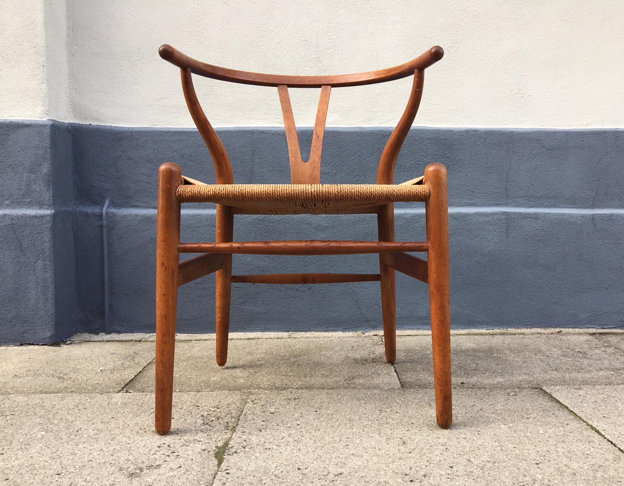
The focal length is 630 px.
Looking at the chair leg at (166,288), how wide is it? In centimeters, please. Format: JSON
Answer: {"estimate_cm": 3.5}
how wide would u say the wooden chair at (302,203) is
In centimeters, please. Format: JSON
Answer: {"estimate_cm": 49.3}
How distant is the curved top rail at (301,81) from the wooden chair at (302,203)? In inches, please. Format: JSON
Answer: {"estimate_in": 16.3}
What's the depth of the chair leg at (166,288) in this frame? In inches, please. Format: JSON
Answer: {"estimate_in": 41.6}
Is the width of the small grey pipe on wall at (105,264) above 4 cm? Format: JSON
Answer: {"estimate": false}
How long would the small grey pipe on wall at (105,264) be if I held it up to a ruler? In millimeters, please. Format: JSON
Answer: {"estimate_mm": 355}
